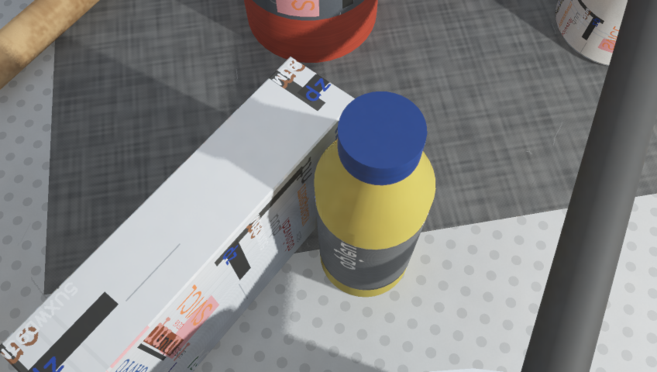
The Euclidean distance from the bottle at pixel (373, 194) to the surface at (404, 201) measures 1.4 cm.
Of the surface at (579, 176) and the surface at (311, 47), the one with the larger depth is the surface at (311, 47).
distance from the surface at (312, 76) to the surface at (260, 113) is roughly 2.9 cm
From the look of it, the bottle at pixel (373, 194) is 20.1 cm from the camera.
